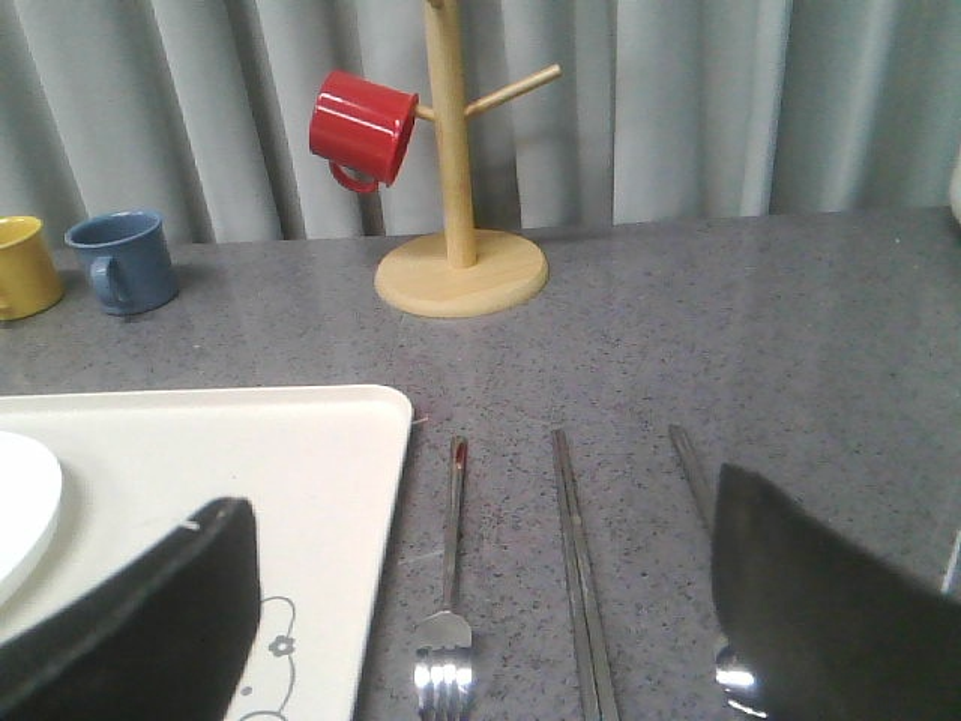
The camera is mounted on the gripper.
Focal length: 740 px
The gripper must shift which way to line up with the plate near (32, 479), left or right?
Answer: Relative to the gripper, the plate near (32, 479) is on the left.
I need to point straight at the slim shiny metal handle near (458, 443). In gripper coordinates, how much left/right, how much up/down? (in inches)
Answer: Aligning the claw with the slim shiny metal handle near (458, 443) in the gripper's own frame takes 0.6 in left and 5.7 in down.
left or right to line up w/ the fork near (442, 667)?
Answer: Compared with the jaws, the fork near (442, 667) is off to the left.
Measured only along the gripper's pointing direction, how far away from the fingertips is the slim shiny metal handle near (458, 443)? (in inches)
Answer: Depth-wise, along the approach, the slim shiny metal handle near (458, 443) lies in front of the fingers by 11.8 in.
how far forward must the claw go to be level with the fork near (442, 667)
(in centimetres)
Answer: The forward offset of the fork near (442, 667) from the gripper's fingertips along the tool axis is 15.4 cm.
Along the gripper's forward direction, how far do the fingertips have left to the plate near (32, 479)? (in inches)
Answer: In the pointing direction, the distance still to close between the jaws and the plate near (32, 479) is 10.8 in.
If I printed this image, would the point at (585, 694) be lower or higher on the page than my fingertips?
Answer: In the image, the point at (585, 694) appears lower than the fingertips.
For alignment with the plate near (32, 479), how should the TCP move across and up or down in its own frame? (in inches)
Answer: The sideways and vertical offset from the gripper's axis to the plate near (32, 479) is 10.2 in left and 6.0 in down.
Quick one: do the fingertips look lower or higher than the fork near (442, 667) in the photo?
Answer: In the photo, the fingertips appear higher than the fork near (442, 667).
